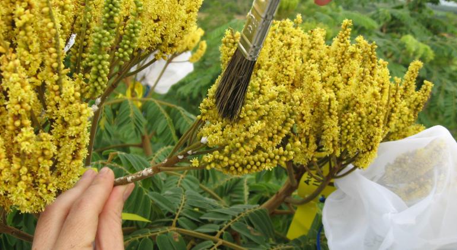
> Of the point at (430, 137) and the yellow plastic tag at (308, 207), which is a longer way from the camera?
the yellow plastic tag at (308, 207)
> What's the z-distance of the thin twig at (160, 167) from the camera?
49.4 centimetres
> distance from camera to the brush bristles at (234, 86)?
45.8 centimetres
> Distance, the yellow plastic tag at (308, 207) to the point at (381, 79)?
19.4 centimetres
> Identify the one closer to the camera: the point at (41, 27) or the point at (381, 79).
the point at (41, 27)
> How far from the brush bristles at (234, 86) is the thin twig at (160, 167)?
9.0 centimetres
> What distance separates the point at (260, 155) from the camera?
45.9 centimetres
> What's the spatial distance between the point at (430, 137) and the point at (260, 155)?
20.8 centimetres
